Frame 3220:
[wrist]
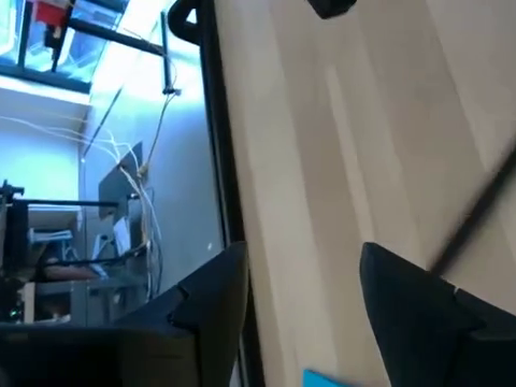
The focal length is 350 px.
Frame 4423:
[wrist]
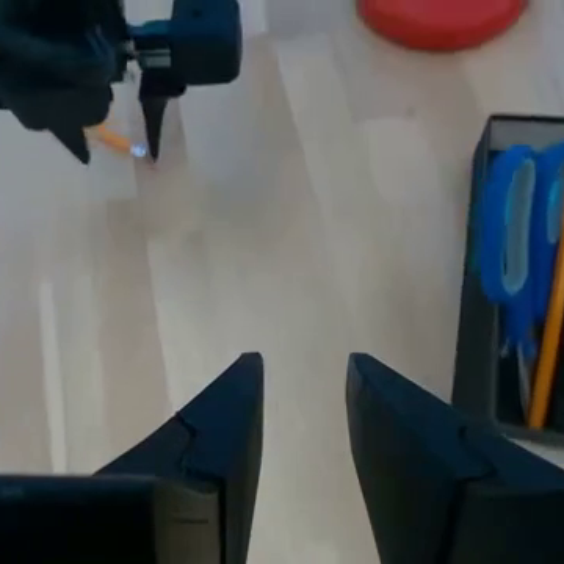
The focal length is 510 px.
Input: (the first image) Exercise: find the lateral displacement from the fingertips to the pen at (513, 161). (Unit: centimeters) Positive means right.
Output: 11.9
